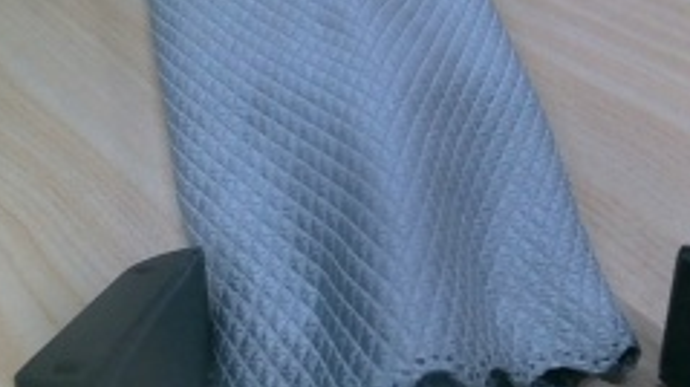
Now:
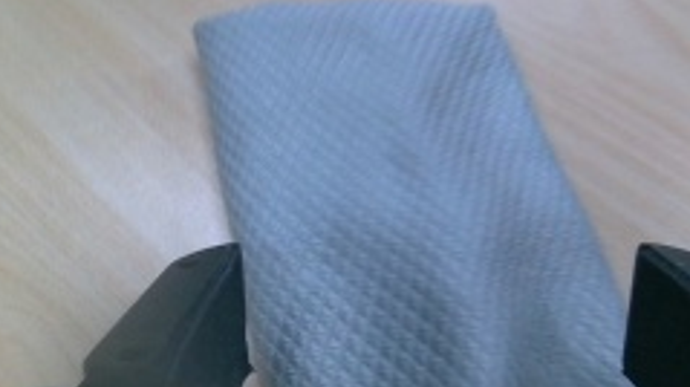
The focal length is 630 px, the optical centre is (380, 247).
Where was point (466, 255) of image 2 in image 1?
[390, 98]
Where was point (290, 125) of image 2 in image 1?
[218, 3]
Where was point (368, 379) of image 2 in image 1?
[288, 230]
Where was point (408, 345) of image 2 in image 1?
[327, 189]
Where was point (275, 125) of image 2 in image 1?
[204, 5]
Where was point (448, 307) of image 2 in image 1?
[368, 147]
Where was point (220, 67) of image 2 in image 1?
out of view
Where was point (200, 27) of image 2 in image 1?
out of view
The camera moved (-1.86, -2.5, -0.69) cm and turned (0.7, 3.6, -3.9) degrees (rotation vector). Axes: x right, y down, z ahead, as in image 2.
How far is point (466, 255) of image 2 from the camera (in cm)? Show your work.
Match in image 1: (390, 98)
Lens distortion: small
Corrected for the turn = (390, 98) rotated by (-0.7, -3.6, 3.9) degrees = (360, 106)
Disparity in y = 106 - 255 = -149 px
Pixels from centre = 106 - 247 = -141 px
Depth = (focal length * move down - pixels from centre * move ahead) / disparity = (630 * (-2.5) - (-141) * (-0.69)) / (-149) = (-1575 - 97.29) / (-149) = -1672.29 / (-149) = 11.2 cm
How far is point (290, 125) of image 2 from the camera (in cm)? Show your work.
Match in image 1: (218, 3)
Lens distortion: small
Corrected for the turn = (218, 3) rotated by (-0.7, -3.6, 3.9) degrees = (193, -4)
Disparity in y = -4 - 125 = -129 px
Pixels from centre = -4 - 247 = -251 px
Depth = (focal length * move down - pixels from centre * move ahead) / disparity = (630 * (-2.5) - (-251) * (-0.69)) / (-129) = (-1575 - 173.19) / (-129) = -1748.19 / (-129) = 13.6 cm
